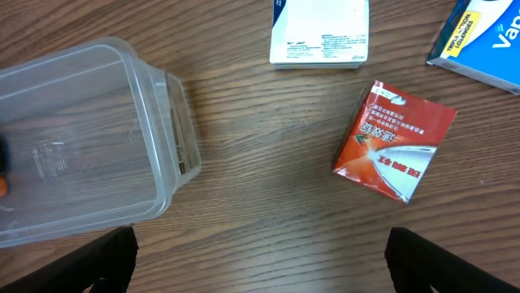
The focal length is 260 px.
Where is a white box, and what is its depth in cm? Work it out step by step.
Pixel: (320, 27)
Opposite edges: (272, 34), (368, 34)
Size in the image = 368 - 272 = 96 px
Actual size ≈ 7.7 cm
Distance = focal length · actual size / size in the image = 260 · 7.7 / 96 = 20.9 cm
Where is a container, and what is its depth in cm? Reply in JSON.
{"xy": [98, 133], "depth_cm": 30.4}
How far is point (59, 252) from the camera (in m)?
0.334
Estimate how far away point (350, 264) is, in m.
0.271
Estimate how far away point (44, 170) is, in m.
0.322
